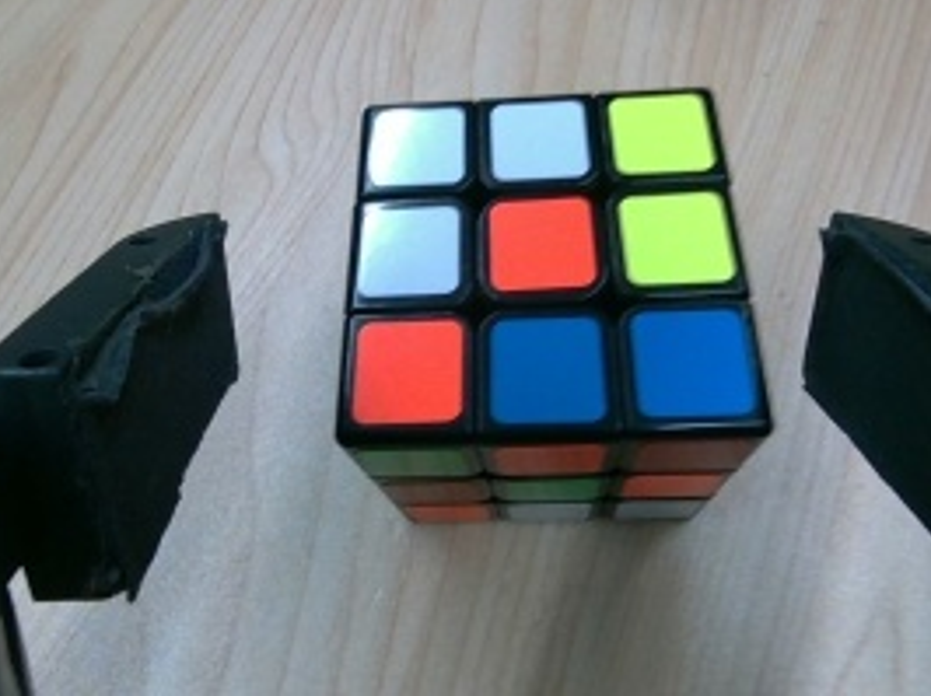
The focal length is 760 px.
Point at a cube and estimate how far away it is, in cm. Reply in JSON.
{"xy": [551, 306], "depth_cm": 10.3}
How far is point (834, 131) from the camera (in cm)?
18.1
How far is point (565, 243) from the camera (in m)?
0.107
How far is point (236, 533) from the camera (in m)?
0.149
